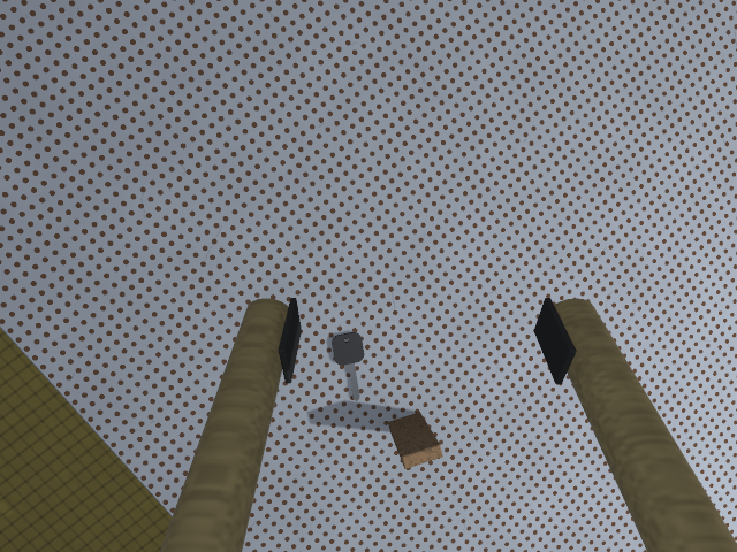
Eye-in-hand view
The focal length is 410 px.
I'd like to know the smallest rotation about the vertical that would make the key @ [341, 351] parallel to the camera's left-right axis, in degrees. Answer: approximately 81 degrees
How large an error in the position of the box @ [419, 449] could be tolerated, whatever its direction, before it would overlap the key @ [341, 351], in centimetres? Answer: approximately 3.1 centimeters
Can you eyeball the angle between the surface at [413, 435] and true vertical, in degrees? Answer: approximately 0 degrees
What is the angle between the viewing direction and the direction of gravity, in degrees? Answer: approximately 8 degrees
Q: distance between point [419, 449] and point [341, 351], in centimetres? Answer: approximately 9.2 centimeters
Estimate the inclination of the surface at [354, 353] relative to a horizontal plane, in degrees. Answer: approximately 0 degrees
